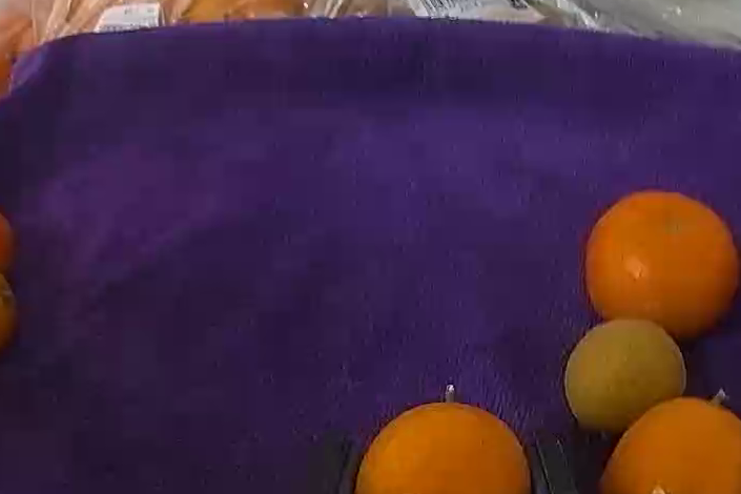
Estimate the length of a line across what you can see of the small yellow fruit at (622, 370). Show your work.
Real span ≈ 2.7 cm
Opposite edges: (569, 403), (673, 339)
Span in the image = √((673 - 569)² + (403 - 339)²) = 122 px
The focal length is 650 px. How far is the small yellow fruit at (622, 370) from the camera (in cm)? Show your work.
Distance = focal length · real span / span in the image = 650 · 2.7 / 122 = 14.4 cm
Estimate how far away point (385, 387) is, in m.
0.159
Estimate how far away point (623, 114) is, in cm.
20.9
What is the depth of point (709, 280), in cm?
14.4
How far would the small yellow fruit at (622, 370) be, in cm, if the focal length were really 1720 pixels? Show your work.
Distance = focal length · real span / span in the image = 1720 · 2.7 / 122 = 38.1 cm
